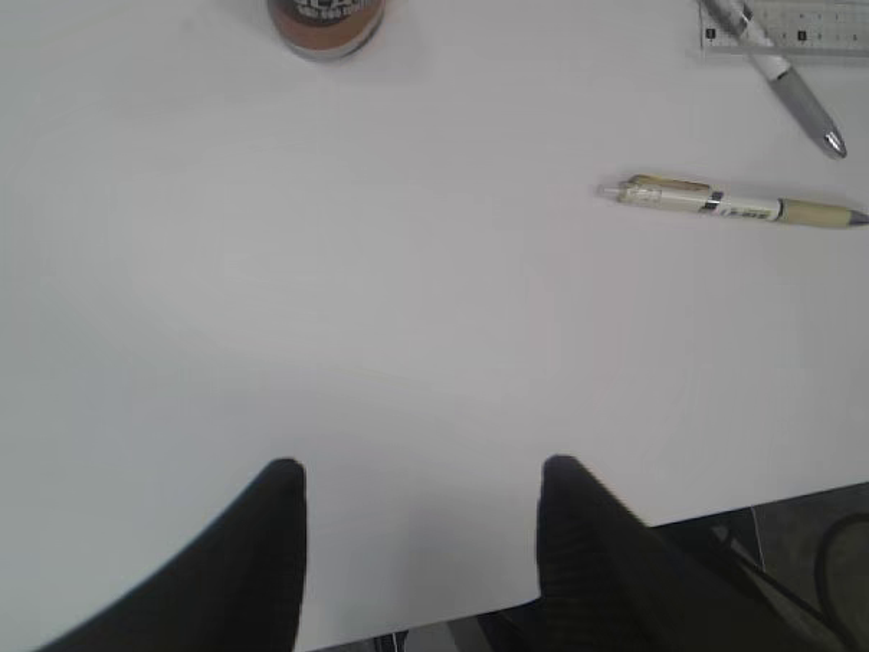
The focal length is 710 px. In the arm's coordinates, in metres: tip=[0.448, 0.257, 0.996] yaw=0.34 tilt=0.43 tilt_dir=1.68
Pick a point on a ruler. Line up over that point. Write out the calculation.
Ruler: pixel (832, 29)
Where the gripper would land: (368, 406)
Gap right in the image ≈ 0.246 m
Gap up in the image ≈ 0.201 m
Image right, in the arm's axes = (cos(yaw), sin(yaw)) = (cos(0.34), sin(0.34)) = (0.943, 0.333)
Image up, in the arm's axes = (-sin(yaw), cos(yaw)) = (-0.333, 0.943)
Move = gap right * image right + gap up * image up = 0.246 * (0.943, 0.333) + 0.201 * (-0.333, 0.943) = (0.165, 0.271) m
Goal = tip + move = (0.448, 0.257) + (0.165, 0.271) = (0.613, 0.528) m
Length of the move = sqrt(0.165^2 + 0.271^2) = 0.317 m
Already lined up (within 0.02 m)? 0.317 >= 0.02, so no
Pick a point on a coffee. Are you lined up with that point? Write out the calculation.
Coffee: pixel (324, 29)
Where the gripper would land: (368, 406)
Gap right in the image ≈ -0.022 m
Gap up in the image ≈ 0.171 m
Image right, in the arm's axes = (cos(yaw), sin(yaw)) = (cos(0.34), sin(0.34)) = (0.943, 0.333)
Image up, in the arm's axes = (-sin(yaw), cos(yaw)) = (-0.333, 0.943)
Move = gap right * image right + gap up * image up = -0.022 * (0.943, 0.333) + 0.171 * (-0.333, 0.943) = (-0.078, 0.154) m
Goal = tip + move = (0.448, 0.257) + (-0.078, 0.154) = (0.370, 0.411) m
Length of the move = sqrt((-0.078)^2 + 0.154^2) = 0.173 m
Lined up (within 0.02 m)? 0.173 >= 0.02, so no
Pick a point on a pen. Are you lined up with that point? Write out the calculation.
Pen: pixel (769, 64)
Where the gripper would land: (368, 406)
Gap right in the image ≈ 0.209 m
Gap up in the image ≈ 0.181 m
Image right, in the arm's axes = (cos(yaw), sin(yaw)) = (cos(0.34), sin(0.34)) = (0.943, 0.333)
Image up, in the arm's axes = (-sin(yaw), cos(yaw)) = (-0.333, 0.943)
Move = gap right * image right + gap up * image up = 0.209 * (0.943, 0.333) + 0.181 * (-0.333, 0.943) = (0.137, 0.240) m
Goal = tip + move = (0.448, 0.257) + (0.137, 0.240) = (0.585, 0.497) m
Length of the move = sqrt(0.137^2 + 0.240^2) = 0.276 m
Lined up (within 0.02 m)? 0.276 >= 0.02, so no
